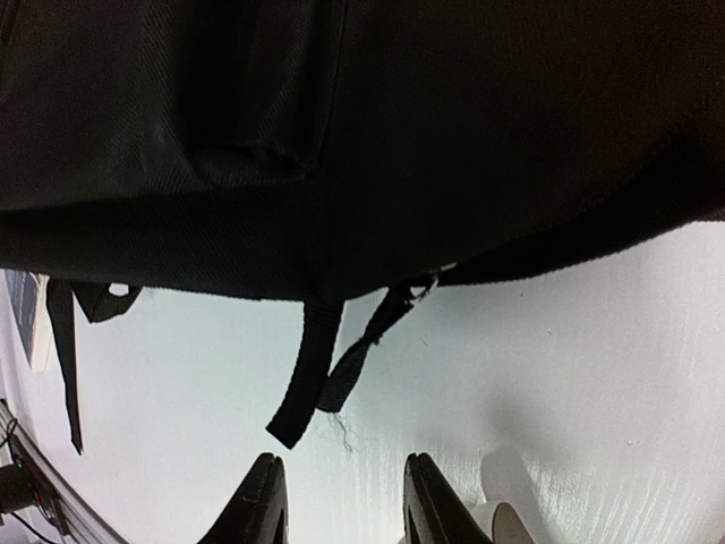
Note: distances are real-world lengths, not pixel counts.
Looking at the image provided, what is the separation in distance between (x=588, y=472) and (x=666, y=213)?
80 mm

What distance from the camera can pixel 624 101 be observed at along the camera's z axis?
0.073m

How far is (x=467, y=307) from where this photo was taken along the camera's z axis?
115 mm

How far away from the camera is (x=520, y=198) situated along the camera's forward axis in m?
0.088

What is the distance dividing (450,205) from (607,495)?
0.105m

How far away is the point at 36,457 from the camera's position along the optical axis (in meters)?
0.351

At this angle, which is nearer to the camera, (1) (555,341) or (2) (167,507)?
(1) (555,341)

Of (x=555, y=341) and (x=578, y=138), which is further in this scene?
(x=555, y=341)

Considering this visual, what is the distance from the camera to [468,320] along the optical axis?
0.115m

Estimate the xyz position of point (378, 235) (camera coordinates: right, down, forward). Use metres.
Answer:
(0.006, -0.010, 0.100)

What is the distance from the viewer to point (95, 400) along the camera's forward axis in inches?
9.42

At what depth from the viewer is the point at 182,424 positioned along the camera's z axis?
0.184 metres

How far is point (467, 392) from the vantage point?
115 mm

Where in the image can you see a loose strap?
(307, 387)

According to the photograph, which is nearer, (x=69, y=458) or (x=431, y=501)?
(x=431, y=501)

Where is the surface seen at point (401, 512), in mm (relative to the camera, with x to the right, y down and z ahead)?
(18, 90, 127)

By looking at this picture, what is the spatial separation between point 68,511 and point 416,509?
1.486ft

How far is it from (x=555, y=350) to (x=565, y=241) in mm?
33
